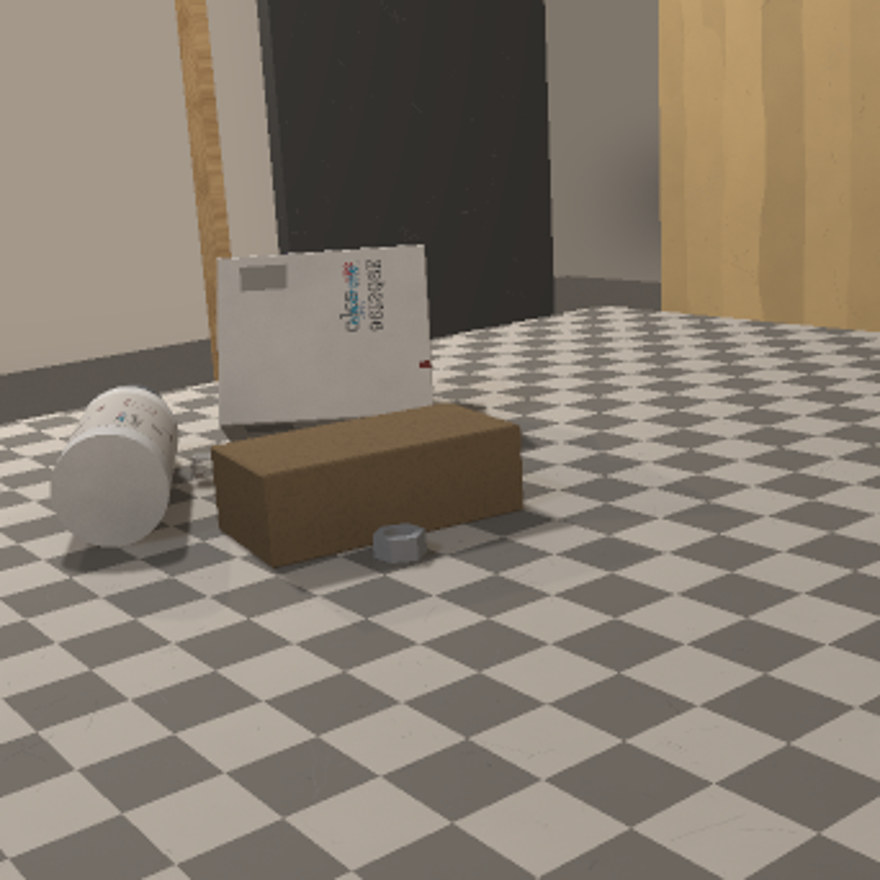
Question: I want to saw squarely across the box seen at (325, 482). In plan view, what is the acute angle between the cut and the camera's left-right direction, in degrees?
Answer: 61°

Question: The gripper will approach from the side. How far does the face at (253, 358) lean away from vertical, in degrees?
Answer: 29°

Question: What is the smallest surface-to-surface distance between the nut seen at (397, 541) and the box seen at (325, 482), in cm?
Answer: 0.6 centimeters

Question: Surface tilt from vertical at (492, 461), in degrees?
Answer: 0°

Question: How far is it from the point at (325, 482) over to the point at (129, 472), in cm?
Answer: 7.7 centimeters

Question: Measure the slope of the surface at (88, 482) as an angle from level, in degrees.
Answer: 90°

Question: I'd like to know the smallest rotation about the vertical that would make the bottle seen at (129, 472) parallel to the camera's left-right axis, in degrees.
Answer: 81°

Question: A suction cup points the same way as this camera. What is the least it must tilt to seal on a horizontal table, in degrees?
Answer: 76°

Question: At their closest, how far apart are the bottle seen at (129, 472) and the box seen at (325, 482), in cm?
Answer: 1.6 centimeters

